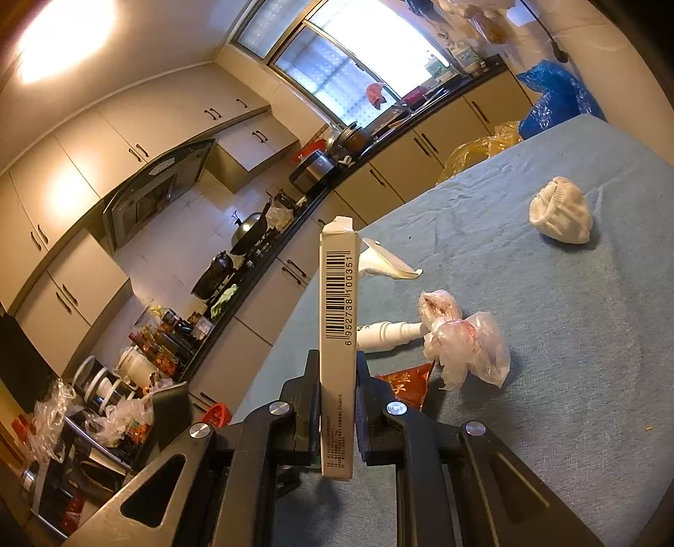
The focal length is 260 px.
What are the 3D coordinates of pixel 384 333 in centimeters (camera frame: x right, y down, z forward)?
(5.2, 4.2, 24.8)

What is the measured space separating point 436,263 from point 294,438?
282 millimetres

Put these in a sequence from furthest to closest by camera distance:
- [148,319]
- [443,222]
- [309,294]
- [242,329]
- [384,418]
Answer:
[148,319] > [242,329] > [309,294] > [443,222] > [384,418]

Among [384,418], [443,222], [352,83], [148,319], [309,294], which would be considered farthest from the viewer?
[352,83]

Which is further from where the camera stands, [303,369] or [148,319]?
[148,319]

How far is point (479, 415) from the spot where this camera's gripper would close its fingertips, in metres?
0.112

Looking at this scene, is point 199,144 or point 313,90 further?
point 313,90

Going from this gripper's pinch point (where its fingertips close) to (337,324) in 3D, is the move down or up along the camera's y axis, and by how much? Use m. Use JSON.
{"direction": "up", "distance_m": 0.024}

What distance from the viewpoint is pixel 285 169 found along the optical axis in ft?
7.401

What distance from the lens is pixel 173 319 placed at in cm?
105.0

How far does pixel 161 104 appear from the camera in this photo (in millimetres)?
1152

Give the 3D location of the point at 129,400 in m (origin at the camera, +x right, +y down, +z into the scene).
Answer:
(-0.877, 0.478, 0.789)

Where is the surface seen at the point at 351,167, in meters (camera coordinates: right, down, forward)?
(0.135, -0.823, 1.590)

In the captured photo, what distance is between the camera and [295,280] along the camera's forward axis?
1.338 meters

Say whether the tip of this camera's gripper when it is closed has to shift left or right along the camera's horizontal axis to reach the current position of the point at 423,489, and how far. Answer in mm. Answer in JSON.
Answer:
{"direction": "right", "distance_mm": 21}

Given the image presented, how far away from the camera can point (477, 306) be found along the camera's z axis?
0.208 meters

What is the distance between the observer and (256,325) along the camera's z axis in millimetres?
1128

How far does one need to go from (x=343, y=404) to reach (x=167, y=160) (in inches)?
60.71

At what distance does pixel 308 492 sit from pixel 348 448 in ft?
0.497

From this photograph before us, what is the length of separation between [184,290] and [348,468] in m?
1.629

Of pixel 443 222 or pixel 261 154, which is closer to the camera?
pixel 443 222

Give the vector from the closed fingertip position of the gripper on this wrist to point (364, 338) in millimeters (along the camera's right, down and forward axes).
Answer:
(33, 14, 135)

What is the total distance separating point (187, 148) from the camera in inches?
46.24

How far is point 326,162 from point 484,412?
1.877 metres

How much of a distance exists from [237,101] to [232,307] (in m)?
1.768

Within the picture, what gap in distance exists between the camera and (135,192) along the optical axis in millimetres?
956

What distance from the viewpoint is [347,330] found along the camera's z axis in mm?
96
